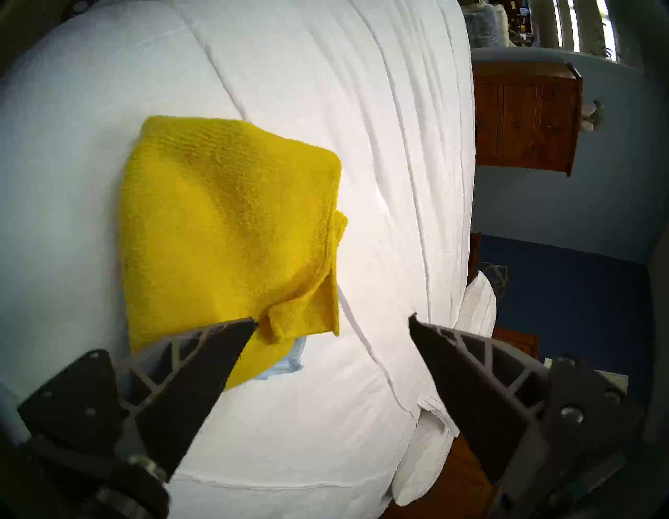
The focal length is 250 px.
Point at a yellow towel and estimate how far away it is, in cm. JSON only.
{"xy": [233, 226], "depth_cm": 12.6}
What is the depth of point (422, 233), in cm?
48.1
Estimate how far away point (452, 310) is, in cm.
106.3
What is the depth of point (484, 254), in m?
2.331
